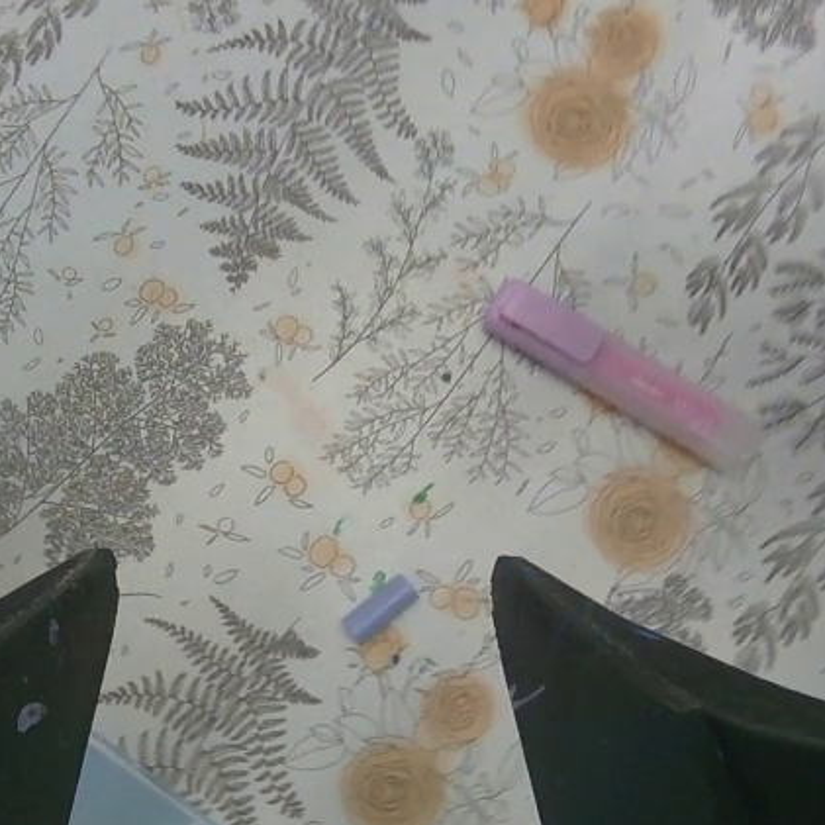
which way should the gripper go, right or left, to give the small purple pen cap at (x=392, y=598) more room?
Left

Is the gap between the gripper fingertips and the pink pen at (x=532, y=322) larger than 0.4 m, measured in a straight line?
No

Which vertical direction in the frame gets the small purple pen cap at (x=392, y=598) over to the pink pen at (x=532, y=322)?
Up

